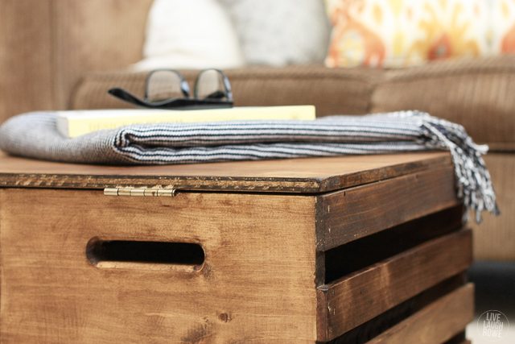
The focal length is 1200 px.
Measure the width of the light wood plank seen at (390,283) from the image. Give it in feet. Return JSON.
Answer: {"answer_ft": 0.2}
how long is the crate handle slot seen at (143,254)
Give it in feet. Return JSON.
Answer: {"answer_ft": 0.4}
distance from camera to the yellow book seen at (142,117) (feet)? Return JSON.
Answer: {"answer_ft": 4.0}
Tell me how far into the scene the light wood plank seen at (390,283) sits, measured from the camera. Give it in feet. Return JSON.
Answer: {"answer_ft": 3.8}
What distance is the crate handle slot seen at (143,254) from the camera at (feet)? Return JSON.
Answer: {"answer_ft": 3.8}
